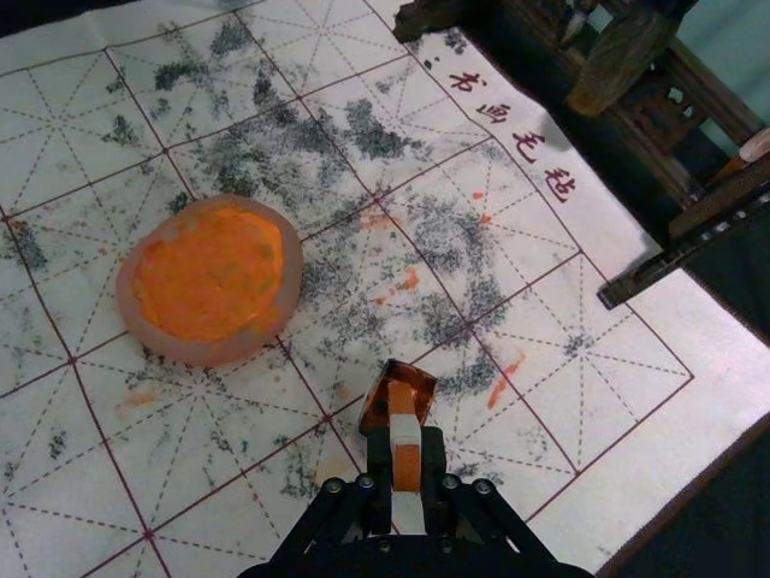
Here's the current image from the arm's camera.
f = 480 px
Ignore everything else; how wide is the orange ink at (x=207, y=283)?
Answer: 0.080 m
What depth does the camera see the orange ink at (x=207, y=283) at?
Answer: 0.261 m
